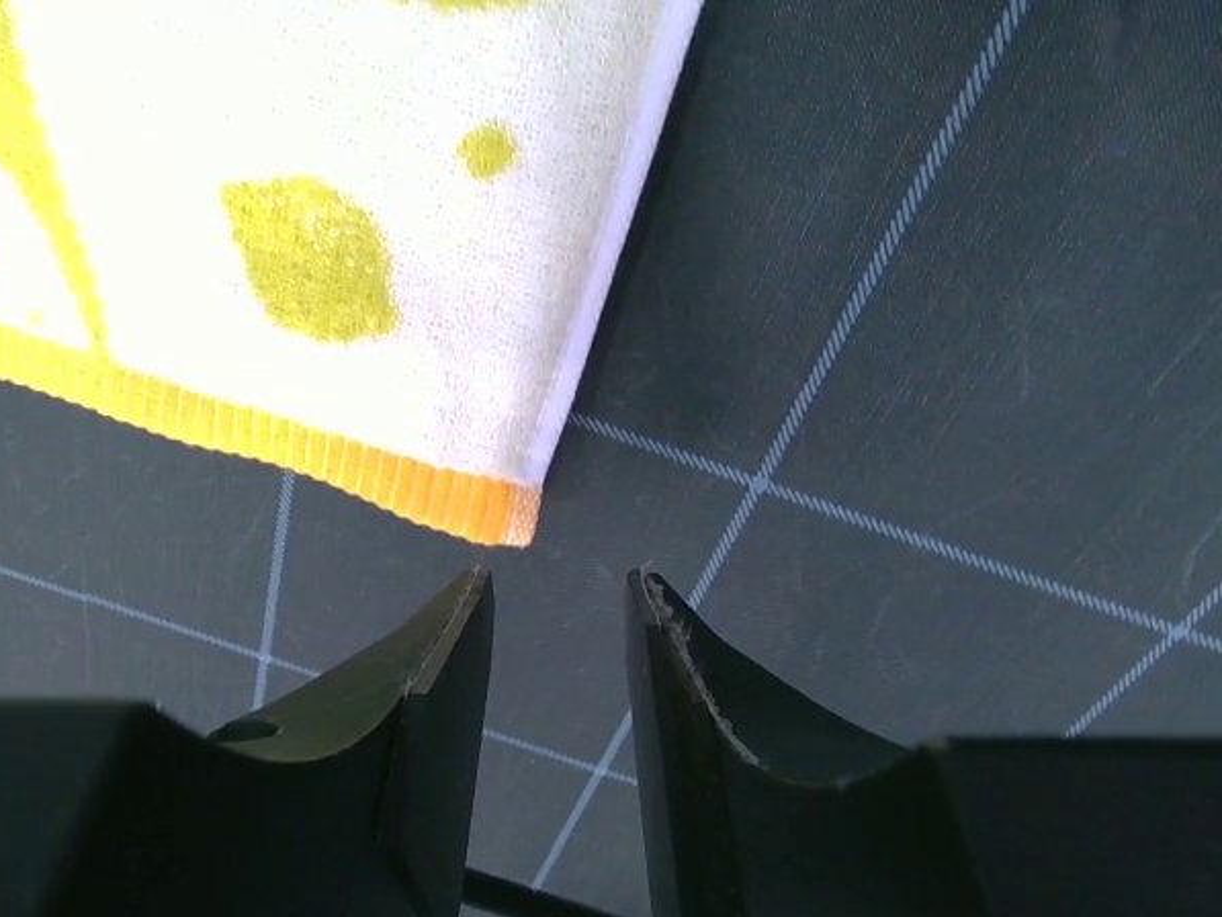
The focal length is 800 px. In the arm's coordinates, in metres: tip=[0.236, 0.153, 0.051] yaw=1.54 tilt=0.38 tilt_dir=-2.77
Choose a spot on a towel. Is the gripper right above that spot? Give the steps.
Towel: pixel (310, 236)
Spot straight below the gripper: (585, 480)
Gap right in the image: about -0.055 m
Gap up in the image: about 0.054 m
Image right, in the arm's axes = (cos(yaw), sin(yaw)) = (cos(1.54), sin(1.54)) = (0.031, 1.000)
Image up, in the arm's axes = (-sin(yaw), cos(yaw)) = (-1.000, 0.031)
Move = gap right * image right + gap up * image up = -0.055 * (0.031, 1.000) + 0.054 * (-1.000, 0.031) = (-0.056, -0.053) m
Target = tip + move = (0.236, 0.153) + (-0.056, -0.053) = (0.180, 0.100) m
Length of the move = sqrt((-0.056)^2 + (-0.053)^2) = 0.077 m
Lined up (within 0.02 m)? 0.077 >= 0.02, so no
